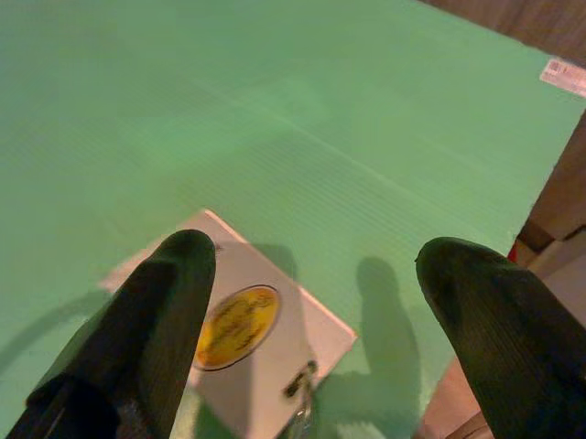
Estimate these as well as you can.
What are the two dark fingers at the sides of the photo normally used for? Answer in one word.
Gripping
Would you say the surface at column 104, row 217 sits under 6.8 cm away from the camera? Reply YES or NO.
NO
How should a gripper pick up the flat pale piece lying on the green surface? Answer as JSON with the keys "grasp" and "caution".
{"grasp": "pinch it by opposite edges, close to the surface", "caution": "use light force and avoid snagging the metal fitting at its corner"}
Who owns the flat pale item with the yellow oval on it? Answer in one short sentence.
I can't tell from the photo who owns it.
